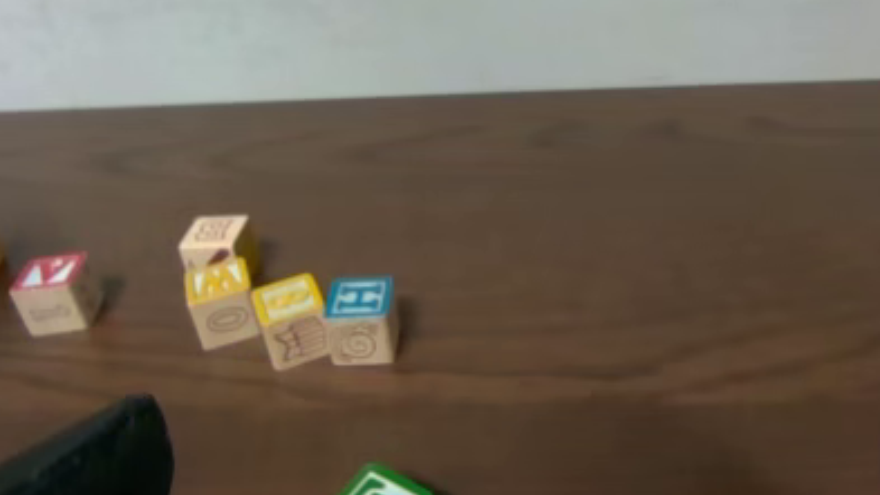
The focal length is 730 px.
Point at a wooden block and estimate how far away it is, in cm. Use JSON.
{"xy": [54, 290], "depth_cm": 36.4}
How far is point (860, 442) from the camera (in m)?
0.292
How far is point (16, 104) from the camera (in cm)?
63.0
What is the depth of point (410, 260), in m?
0.414
